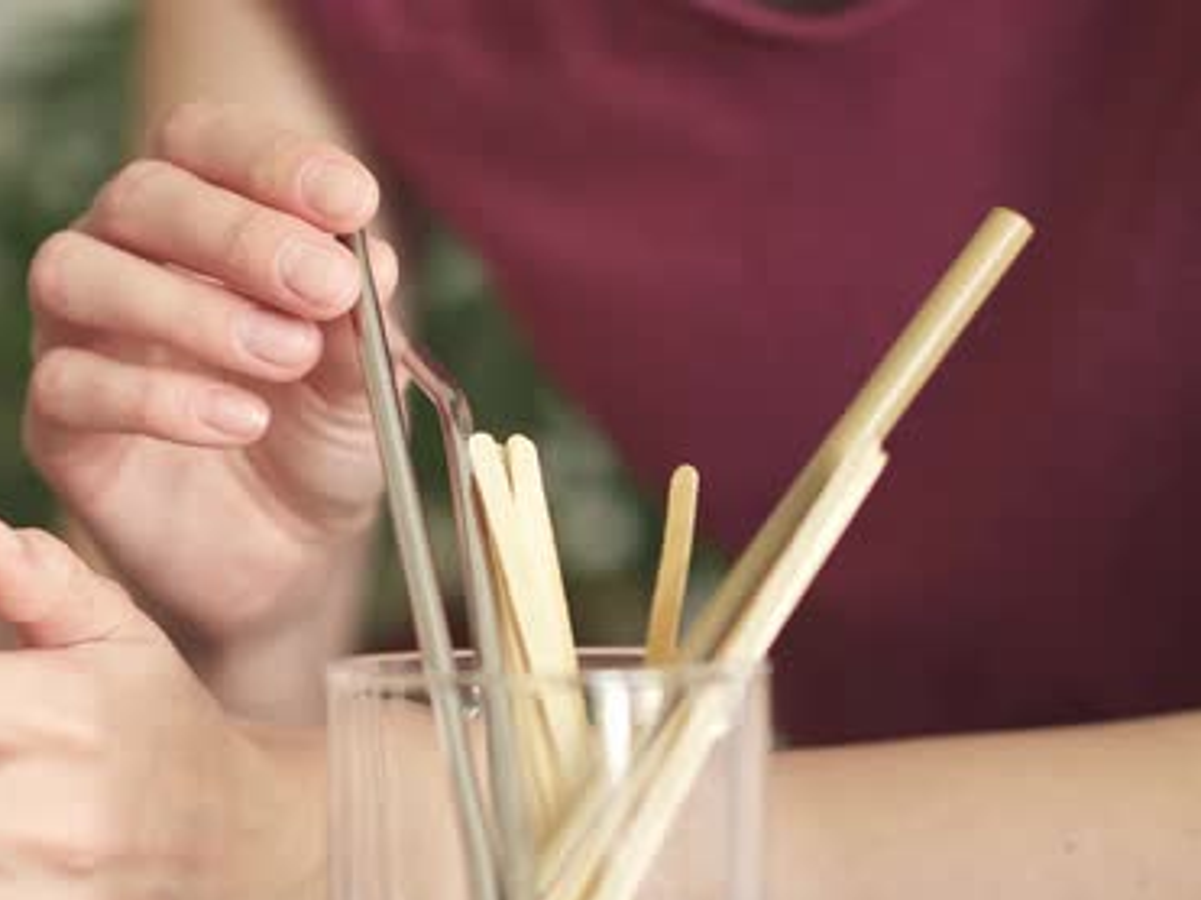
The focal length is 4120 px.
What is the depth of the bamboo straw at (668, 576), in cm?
71.1
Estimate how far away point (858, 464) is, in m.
0.69
